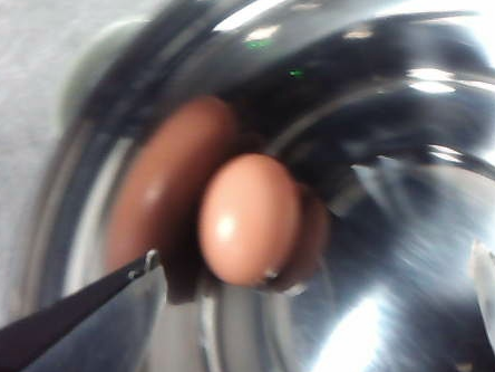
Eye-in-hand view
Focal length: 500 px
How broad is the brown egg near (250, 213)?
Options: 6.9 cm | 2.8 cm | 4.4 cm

4.4 cm

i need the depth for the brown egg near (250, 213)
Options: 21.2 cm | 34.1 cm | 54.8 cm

21.2 cm

